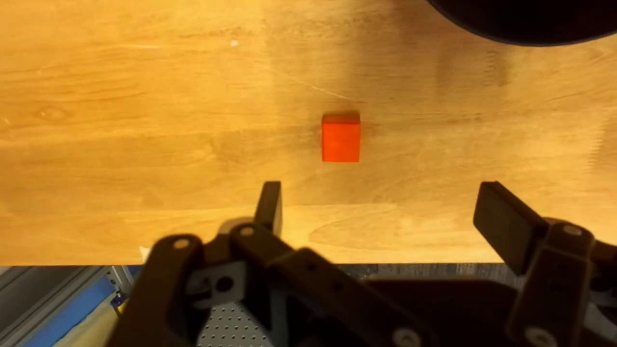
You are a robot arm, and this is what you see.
<question>Camera-to-surface at (102, 210) range?
Options: 945mm | 1552mm | 350mm | 576mm</question>
<answer>350mm</answer>
<question>How far apart, point to point, are the surface at (102, 210) and the surface at (213, 81)?
Options: 41mm | 186mm | 20mm | 88mm</question>
<answer>186mm</answer>
<question>How far away from the viewer does the surface at (69, 143) sit?
Options: 960mm | 182mm | 317mm | 552mm</question>
<answer>317mm</answer>
<question>What's the depth of the surface at (70, 323) in this frame?
Options: 937mm | 1324mm</question>
<answer>937mm</answer>
<question>What's the camera depth reading for the surface at (85, 213)?
Options: 166mm | 355mm</question>
<answer>355mm</answer>
<question>Next: the surface at (304, 276) or the surface at (396, 178), which is closer to the camera?
Options: the surface at (396, 178) | the surface at (304, 276)</question>
<answer>the surface at (304, 276)</answer>
